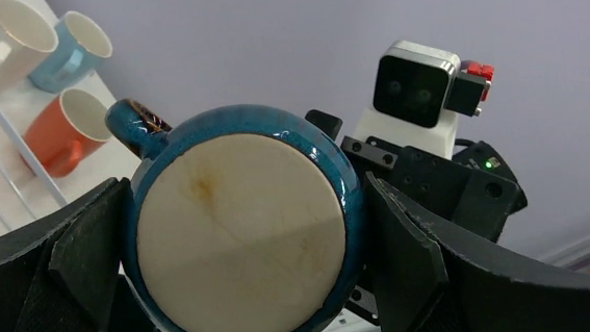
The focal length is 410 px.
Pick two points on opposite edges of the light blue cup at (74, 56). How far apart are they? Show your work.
Physical size ≈ 12.2 cm
Edge pixels: (55, 92), (93, 22)
Apparent size = √((93 − 55)² + (92 − 22)²) = 80 px
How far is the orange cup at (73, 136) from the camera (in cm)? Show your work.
Physical size ≈ 7.4 cm
Edge pixels: (48, 106), (88, 154)
Apparent size = √((88 − 48)² + (154 − 106)²) = 62 px
Distance from the camera = focal length × physical size ÷ apparent size = 410 × 7.4 ÷ 62 = 48.9 cm
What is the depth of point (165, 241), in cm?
12.1
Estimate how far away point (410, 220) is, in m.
0.102
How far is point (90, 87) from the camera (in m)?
0.723
